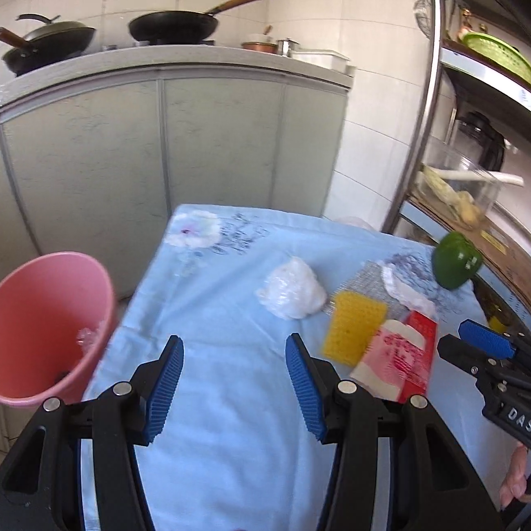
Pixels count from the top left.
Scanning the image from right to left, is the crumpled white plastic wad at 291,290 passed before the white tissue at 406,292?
no
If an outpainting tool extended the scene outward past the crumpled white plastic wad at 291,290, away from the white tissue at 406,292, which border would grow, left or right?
left
